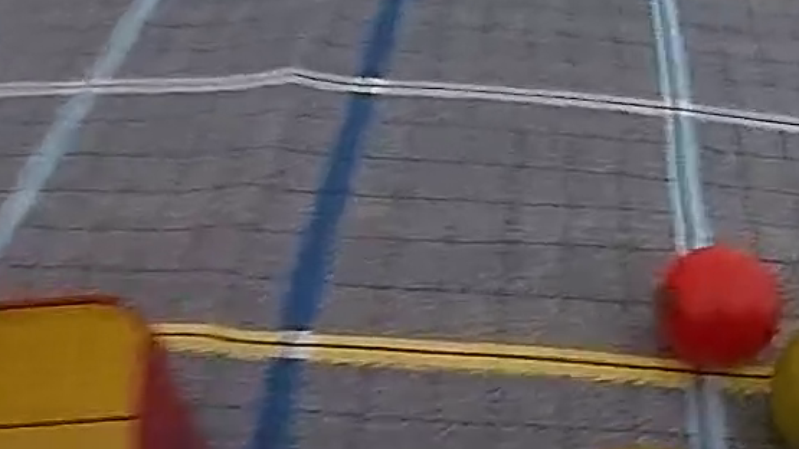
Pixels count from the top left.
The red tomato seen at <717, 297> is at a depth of 21cm.
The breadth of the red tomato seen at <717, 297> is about 3cm.
